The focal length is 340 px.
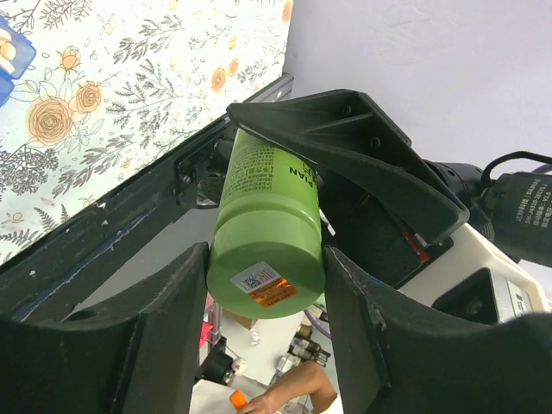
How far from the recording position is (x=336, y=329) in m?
0.114

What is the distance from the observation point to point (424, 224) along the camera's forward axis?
0.519 feet

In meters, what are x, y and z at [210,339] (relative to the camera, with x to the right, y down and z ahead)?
(-0.181, 0.395, 1.031)

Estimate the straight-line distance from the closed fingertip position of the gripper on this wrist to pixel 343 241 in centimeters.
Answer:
8.4

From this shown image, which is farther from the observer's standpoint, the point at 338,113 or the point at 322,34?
the point at 322,34

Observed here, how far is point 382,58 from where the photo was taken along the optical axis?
62.8 centimetres

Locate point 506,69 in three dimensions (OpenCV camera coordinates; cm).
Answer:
(38.9, -23.0, 54.7)

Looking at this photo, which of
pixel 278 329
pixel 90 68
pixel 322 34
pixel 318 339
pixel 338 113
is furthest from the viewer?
pixel 318 339

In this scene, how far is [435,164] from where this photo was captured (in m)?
0.235

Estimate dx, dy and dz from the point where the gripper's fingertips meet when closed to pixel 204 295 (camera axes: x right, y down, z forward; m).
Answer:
(-0.024, 0.016, -0.015)

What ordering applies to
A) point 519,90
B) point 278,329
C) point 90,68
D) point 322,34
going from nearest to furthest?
point 90,68 → point 519,90 → point 322,34 → point 278,329

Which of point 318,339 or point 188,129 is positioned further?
point 318,339

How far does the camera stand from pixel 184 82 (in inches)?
16.83

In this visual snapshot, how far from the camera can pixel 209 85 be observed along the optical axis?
480 mm

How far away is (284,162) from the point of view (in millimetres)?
164

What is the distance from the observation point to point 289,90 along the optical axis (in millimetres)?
759

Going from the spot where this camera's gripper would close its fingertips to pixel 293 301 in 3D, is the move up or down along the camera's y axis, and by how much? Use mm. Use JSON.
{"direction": "down", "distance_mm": 21}

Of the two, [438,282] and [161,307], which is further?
[438,282]

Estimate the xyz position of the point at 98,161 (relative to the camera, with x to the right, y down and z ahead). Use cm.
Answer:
(-18.1, -5.1, 35.7)

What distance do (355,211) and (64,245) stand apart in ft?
1.051

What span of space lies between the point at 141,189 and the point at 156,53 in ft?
0.558

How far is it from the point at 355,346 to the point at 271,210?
0.218ft

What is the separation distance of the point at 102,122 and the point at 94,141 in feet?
0.065

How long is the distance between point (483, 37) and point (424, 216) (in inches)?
21.52

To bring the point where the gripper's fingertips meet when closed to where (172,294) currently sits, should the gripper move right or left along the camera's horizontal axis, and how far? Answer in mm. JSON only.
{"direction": "left", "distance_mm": 25}

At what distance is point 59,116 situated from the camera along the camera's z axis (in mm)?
295

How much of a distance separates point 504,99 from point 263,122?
0.591 meters
